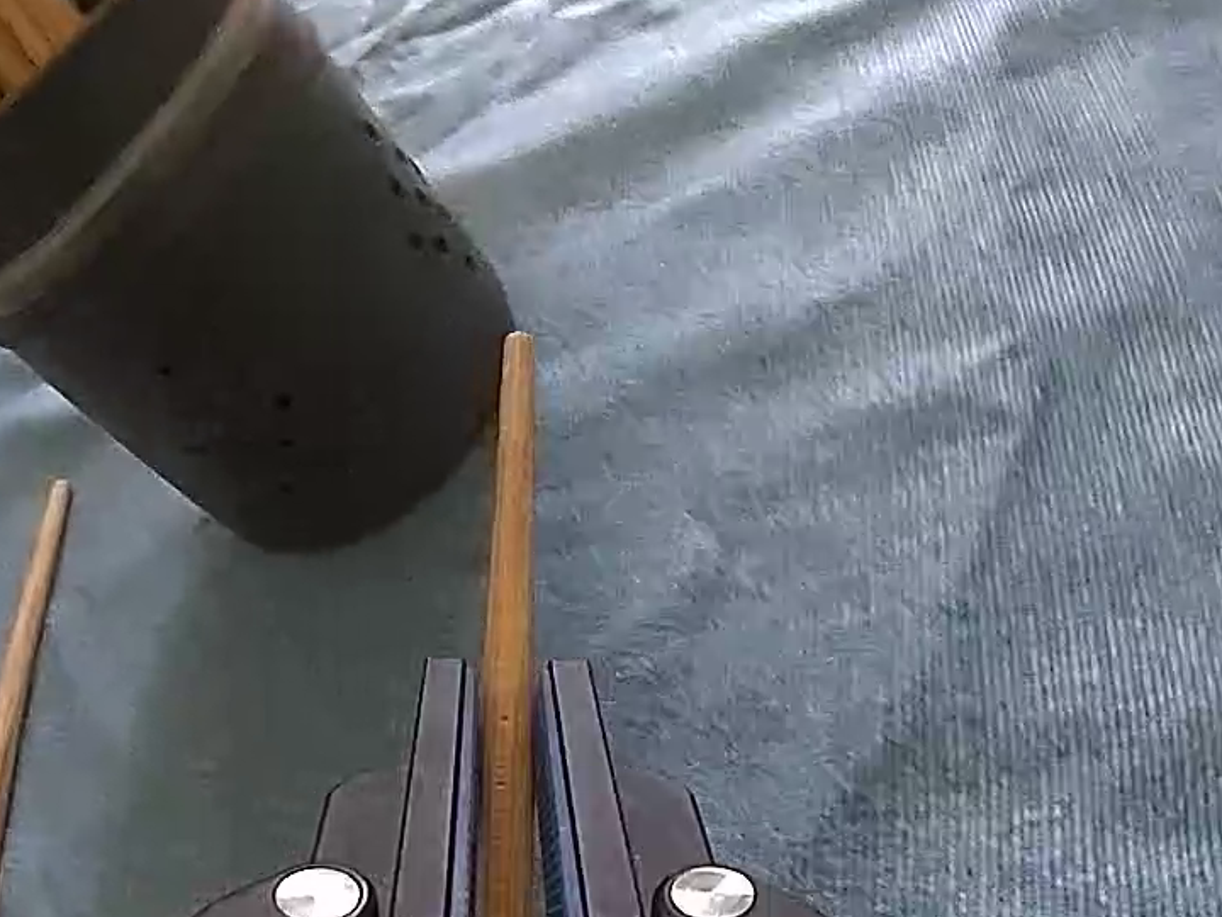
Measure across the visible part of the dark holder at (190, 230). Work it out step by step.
True span: about 6.8 cm
Edge pixels: (52, 384), (383, 130)
Apparent span = sqrt((383 - 52)^2 + (384 - 130)^2) = 417 px
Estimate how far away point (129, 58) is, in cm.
12.6
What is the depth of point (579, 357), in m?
0.18
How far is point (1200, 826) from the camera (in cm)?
8.8
